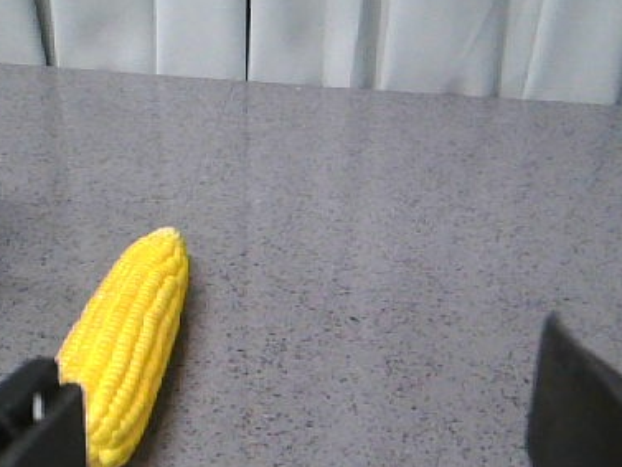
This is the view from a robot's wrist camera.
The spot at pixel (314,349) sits 18.0 inches from the camera.
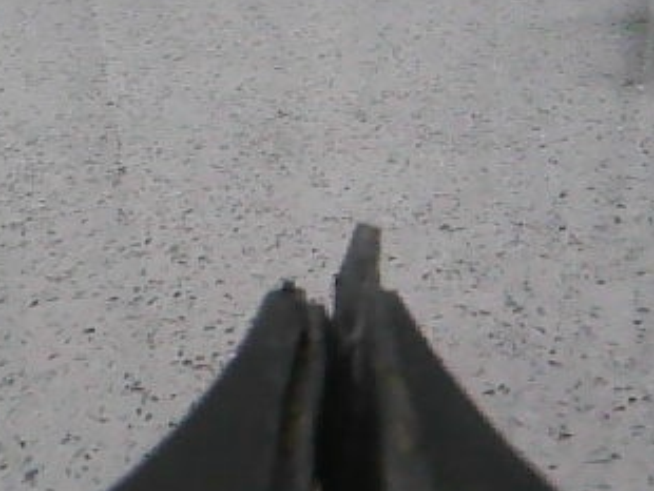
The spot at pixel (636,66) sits 15.5 inches from the camera.
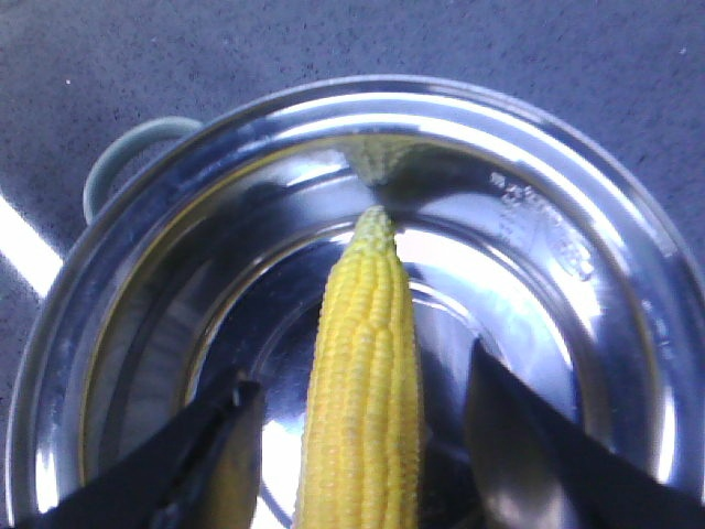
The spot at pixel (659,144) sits 13.4 inches from the camera.
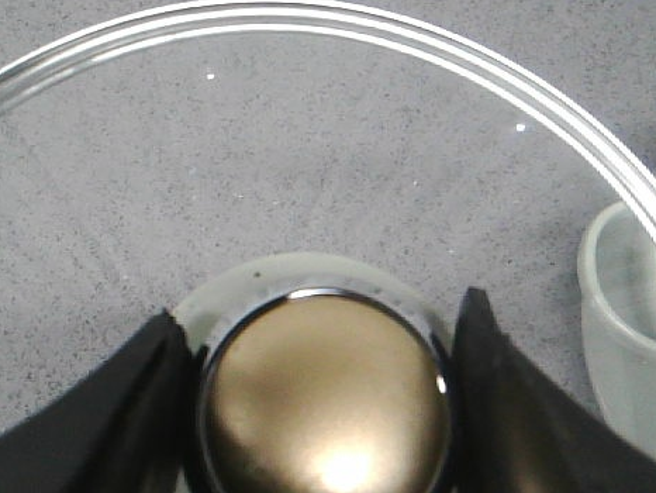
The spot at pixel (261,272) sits 4.9 inches from the camera.
